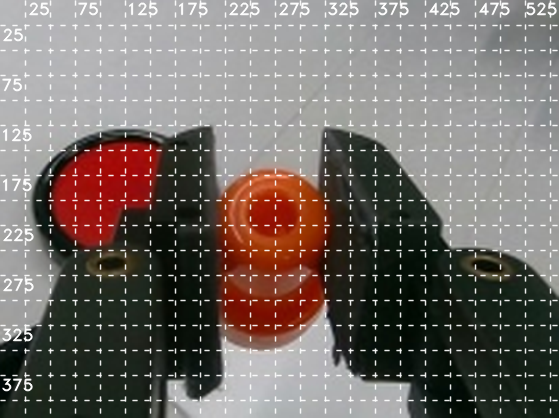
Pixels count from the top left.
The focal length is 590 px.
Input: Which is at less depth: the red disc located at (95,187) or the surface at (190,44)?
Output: The red disc located at (95,187)
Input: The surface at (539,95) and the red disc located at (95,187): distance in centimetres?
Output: 23.6 centimeters
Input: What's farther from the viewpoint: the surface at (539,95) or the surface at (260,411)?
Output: The surface at (539,95)
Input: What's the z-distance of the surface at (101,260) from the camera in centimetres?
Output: 7.6 centimeters
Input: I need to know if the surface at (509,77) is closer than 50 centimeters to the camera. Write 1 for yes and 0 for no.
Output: 1
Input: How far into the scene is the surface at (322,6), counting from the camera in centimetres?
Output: 34.1 centimeters
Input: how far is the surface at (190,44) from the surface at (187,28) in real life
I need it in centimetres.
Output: 1.4 centimeters
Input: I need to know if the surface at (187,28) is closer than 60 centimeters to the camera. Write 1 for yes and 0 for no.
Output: 1
